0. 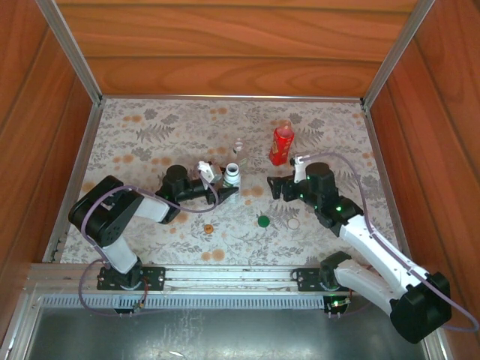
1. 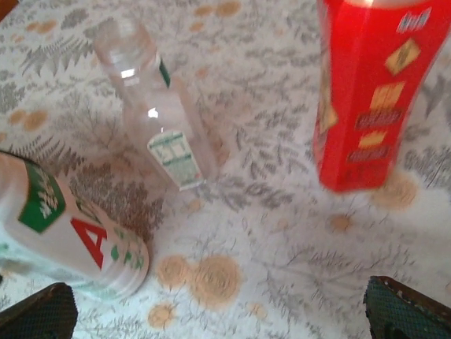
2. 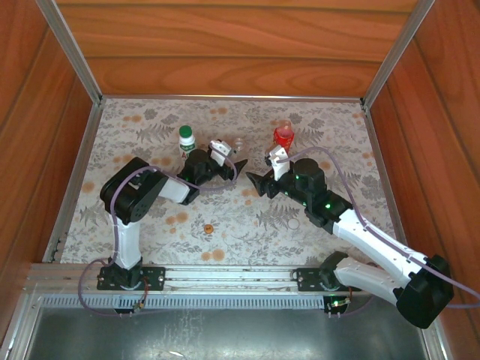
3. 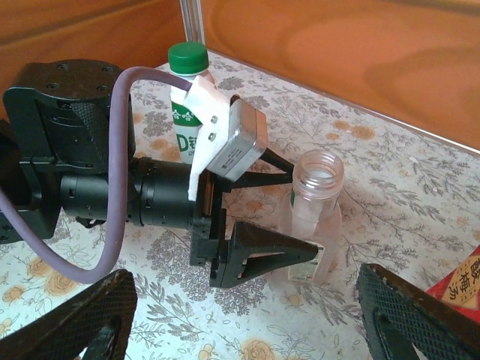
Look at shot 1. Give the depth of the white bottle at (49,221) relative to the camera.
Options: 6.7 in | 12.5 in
6.7 in
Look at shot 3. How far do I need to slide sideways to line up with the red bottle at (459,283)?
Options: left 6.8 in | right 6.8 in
right 6.8 in
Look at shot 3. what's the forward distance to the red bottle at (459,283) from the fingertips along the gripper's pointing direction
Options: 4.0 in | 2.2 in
4.0 in
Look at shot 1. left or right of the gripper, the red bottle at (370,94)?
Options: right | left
right
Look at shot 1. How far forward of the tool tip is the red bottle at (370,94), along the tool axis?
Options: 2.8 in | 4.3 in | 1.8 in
4.3 in
